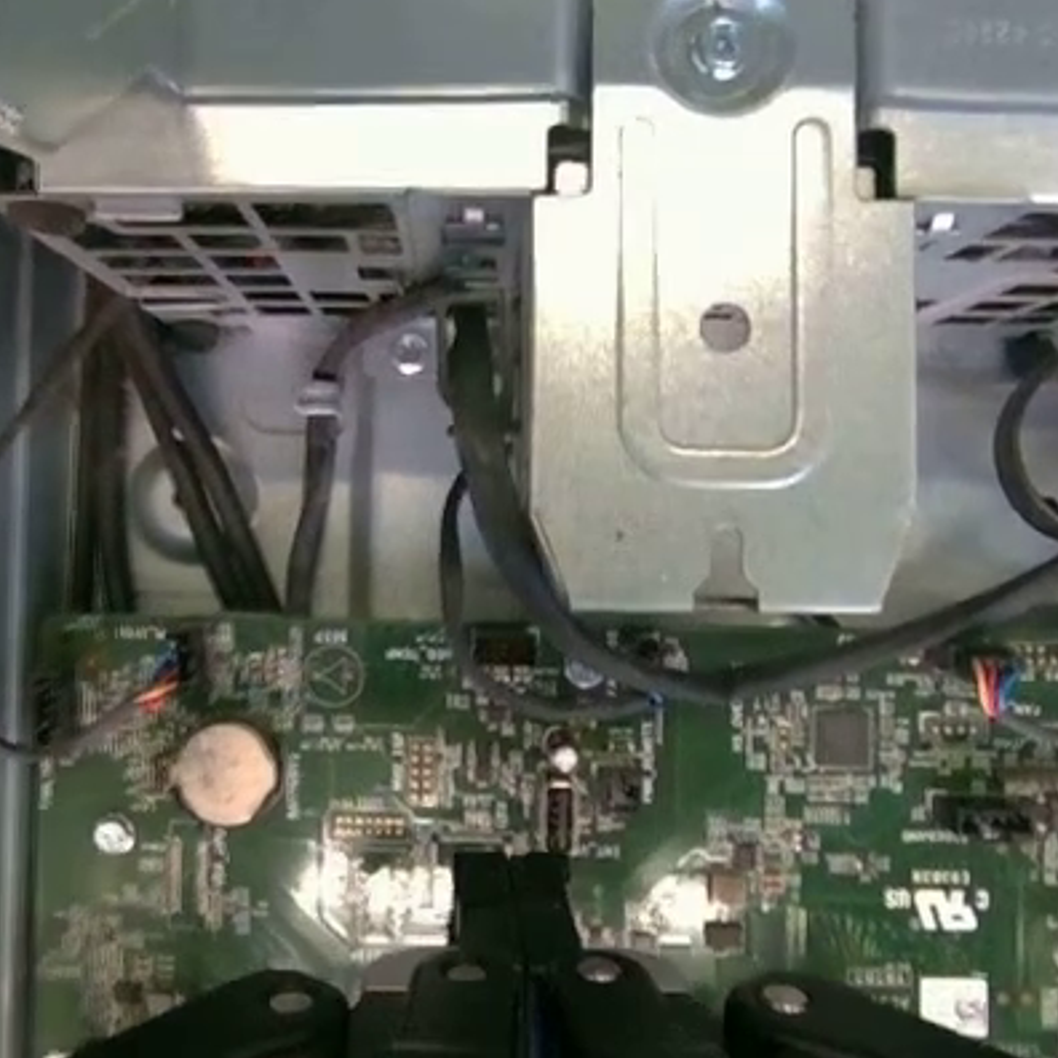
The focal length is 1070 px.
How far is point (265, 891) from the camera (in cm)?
21.2
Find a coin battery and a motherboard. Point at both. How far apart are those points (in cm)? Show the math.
Coin battery: at (228, 762), depth: about 20.8 cm
Motherboard: at (792, 792), depth: about 21.1 cm
Difference in the image plane: about 11.2 cm
Depth difference = 21.1 - 20.8 = 0.3 cm
Distance = sqrt(difference in the image plane^2 + depth difference^2) = sqrt(11.2^2 + 0.3^2) = 11.2 cm
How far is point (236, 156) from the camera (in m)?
0.14
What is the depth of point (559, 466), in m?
0.13
